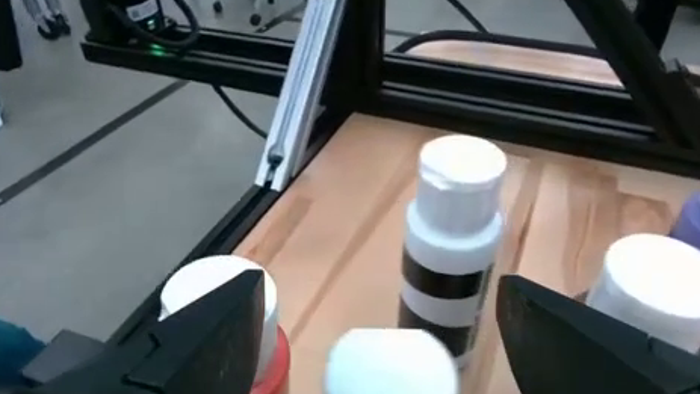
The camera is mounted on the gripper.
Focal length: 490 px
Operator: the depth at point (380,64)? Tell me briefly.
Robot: 0.36 metres, roughly.
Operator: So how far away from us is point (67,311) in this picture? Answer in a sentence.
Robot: Point (67,311) sits about 1.26 metres away.
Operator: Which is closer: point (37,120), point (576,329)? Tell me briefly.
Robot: Point (576,329), it seems.
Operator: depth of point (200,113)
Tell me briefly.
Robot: 2.08 metres or so.
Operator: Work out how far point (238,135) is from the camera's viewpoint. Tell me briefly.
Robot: Maybe 1.94 metres.
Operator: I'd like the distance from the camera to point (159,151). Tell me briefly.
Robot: Estimated at 1.86 metres.
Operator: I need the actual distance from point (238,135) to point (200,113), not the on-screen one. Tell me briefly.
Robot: Best guess: 0.26 metres.
